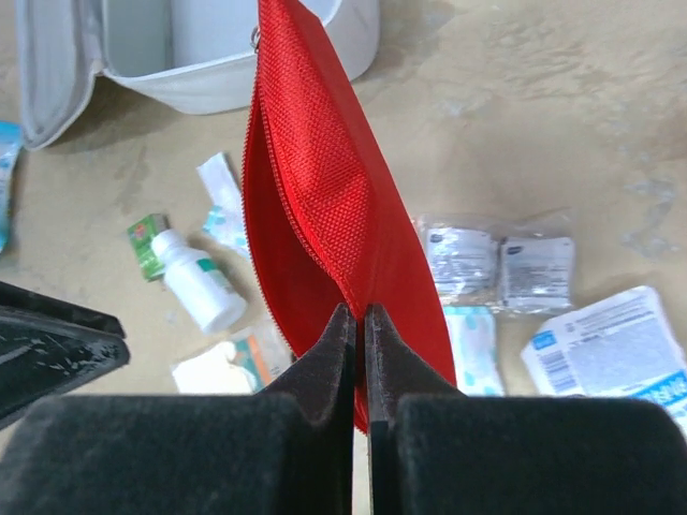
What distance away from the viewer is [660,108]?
31.2 centimetres

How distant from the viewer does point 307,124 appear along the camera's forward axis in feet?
0.431

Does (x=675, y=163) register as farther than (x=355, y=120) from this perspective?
Yes

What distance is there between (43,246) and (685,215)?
61.9 centimetres

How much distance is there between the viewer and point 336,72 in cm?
14.7

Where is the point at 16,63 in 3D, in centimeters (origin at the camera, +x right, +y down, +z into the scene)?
(-38.3, -22.7, 56.5)

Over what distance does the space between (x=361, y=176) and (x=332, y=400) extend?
0.251 ft

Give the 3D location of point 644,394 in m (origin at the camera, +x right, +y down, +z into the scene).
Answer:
(0.200, 0.091, 0.296)

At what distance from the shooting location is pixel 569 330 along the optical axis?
31.6cm

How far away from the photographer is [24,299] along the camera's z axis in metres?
0.209

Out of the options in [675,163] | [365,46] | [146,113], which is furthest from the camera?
[146,113]

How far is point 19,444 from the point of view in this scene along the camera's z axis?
3.4 cm

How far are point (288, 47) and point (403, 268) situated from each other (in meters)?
0.077

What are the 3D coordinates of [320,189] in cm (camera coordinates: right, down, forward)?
(-0.6, -1.9, 13.2)

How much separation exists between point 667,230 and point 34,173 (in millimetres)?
628

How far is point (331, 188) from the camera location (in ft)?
0.435

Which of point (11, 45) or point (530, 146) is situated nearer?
point (530, 146)

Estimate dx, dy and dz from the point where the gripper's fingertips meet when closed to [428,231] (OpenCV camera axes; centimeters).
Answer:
(6.2, -3.8, 21.9)

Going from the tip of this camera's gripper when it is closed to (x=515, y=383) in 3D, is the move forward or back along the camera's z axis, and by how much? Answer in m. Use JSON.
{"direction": "forward", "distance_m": 0.195}

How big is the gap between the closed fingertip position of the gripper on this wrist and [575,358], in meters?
0.233

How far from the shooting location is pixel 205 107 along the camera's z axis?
436 mm

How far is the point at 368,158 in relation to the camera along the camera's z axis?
0.468 feet

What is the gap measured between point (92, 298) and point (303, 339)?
0.410m

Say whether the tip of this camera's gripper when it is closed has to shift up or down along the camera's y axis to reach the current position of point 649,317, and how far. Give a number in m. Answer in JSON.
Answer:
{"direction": "down", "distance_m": 0.021}

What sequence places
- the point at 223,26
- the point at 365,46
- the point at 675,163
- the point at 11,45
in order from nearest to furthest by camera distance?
the point at 675,163, the point at 365,46, the point at 223,26, the point at 11,45

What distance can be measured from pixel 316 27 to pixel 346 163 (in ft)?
0.151

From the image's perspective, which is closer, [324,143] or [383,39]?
[324,143]
